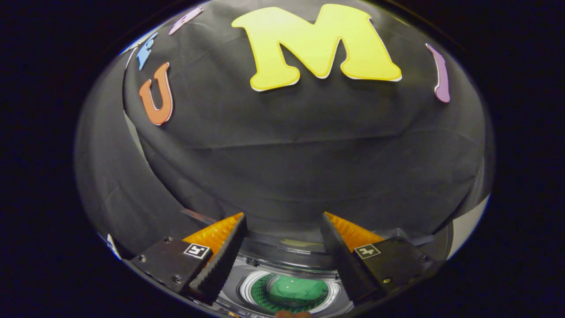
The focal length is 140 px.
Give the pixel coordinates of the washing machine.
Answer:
[287,260]

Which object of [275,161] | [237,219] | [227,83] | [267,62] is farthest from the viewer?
[275,161]

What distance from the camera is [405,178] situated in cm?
40.2

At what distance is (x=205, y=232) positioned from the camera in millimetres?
94

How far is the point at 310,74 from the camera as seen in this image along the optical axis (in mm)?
270

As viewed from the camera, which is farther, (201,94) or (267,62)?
(201,94)

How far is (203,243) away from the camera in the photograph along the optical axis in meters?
0.075

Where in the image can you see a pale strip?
[468,225]

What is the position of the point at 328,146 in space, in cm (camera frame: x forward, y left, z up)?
(39.5, -11.9, 4.8)

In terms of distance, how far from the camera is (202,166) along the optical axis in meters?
0.563

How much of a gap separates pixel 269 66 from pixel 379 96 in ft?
0.940

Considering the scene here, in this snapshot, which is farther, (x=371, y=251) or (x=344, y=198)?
(x=344, y=198)

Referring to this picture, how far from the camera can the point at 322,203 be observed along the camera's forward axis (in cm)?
55.0

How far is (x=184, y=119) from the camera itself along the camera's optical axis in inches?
16.34

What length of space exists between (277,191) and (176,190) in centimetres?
71.0

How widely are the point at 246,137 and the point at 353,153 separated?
32.9 centimetres

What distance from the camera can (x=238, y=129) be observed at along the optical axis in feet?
1.333

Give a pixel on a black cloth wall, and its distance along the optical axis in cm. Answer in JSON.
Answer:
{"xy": [308, 150], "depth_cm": 41.4}

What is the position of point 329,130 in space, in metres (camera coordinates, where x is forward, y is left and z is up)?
(0.362, -0.114, 0.095)

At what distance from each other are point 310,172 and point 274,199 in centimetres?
23.3
